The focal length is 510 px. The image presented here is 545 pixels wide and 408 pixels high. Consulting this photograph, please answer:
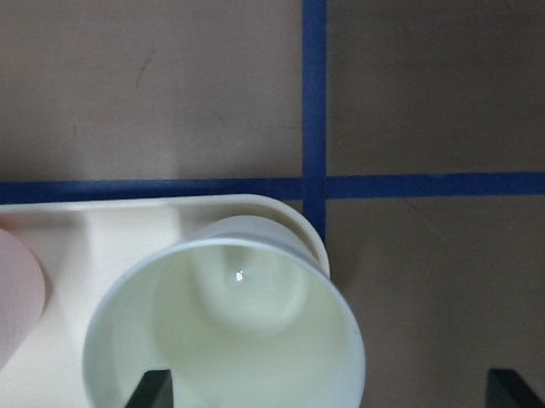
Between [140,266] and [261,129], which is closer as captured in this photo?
[140,266]

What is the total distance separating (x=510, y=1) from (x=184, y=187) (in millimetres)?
153

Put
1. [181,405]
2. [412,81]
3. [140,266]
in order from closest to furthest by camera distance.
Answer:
[140,266], [181,405], [412,81]

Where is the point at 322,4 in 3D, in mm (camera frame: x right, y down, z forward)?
(20, -80, 204)

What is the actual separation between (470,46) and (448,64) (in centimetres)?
1.1

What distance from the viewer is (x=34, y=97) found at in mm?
214

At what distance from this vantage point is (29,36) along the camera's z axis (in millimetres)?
210

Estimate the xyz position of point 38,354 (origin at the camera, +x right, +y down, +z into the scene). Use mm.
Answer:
(-103, 66, 232)

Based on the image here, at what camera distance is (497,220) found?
21.7 centimetres

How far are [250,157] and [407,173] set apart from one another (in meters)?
0.067

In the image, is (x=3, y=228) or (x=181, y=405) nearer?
(x=181, y=405)

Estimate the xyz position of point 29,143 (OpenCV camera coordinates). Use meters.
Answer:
(-0.101, -0.025, 0.217)

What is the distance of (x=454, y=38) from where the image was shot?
20.5 centimetres

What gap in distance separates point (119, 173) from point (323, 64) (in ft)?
0.316

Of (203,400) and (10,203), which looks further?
(10,203)

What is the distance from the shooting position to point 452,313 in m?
0.226

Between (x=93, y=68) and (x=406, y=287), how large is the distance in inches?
6.33

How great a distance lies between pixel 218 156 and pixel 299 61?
52 mm

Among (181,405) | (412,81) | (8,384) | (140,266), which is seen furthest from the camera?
(8,384)

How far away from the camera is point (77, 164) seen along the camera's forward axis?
0.218 metres

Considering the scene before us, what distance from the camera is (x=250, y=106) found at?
212 mm

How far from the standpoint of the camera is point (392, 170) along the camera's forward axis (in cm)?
21.5

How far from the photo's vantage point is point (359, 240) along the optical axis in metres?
0.221
